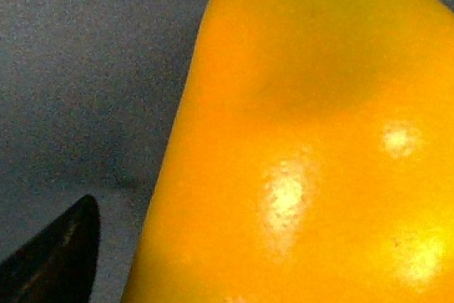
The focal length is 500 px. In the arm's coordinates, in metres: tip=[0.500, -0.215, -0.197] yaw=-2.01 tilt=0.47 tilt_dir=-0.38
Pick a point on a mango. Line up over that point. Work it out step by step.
Mango: at (343, 200)
Spot straight below the gripper: (282, 217)
Gap right in the image ≈ 0.005 m
Gap up in the image ≈ 0.012 m
Image right, in the arm's axes = (cos(yaw), sin(yaw)) = (cos(-2.01), sin(-2.01)) = (-0.425, -0.905)
Image up, in the arm's axes = (-sin(yaw), cos(yaw)) = (0.905, -0.425)
Move = gap right * image right + gap up * image up = 0.005 * (-0.425, -0.905) + 0.012 * (0.905, -0.425) = (0.009, -0.010) m
Goal = tip + move = (0.500, -0.215) + (0.009, -0.010) = (0.509, -0.225) m
Distance to move = sqrt(0.009^2 + (-0.010)^2) = 0.013 m
Lined up to begin with (within 0.02 m)? 0.013 < 0.02, so yes
